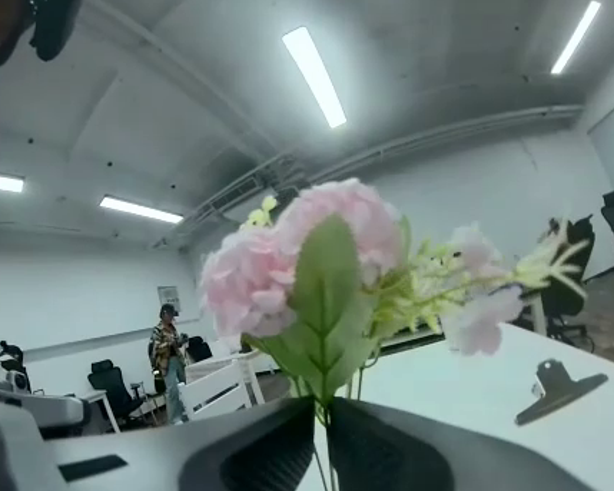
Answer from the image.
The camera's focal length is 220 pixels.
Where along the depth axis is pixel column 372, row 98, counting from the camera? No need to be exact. 2.7 m
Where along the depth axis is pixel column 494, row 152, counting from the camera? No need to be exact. 2.8 m
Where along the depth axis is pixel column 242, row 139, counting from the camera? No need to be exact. 2.8 m
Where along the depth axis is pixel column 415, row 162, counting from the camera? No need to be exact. 3.3 m
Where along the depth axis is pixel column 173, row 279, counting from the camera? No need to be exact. 4.2 m
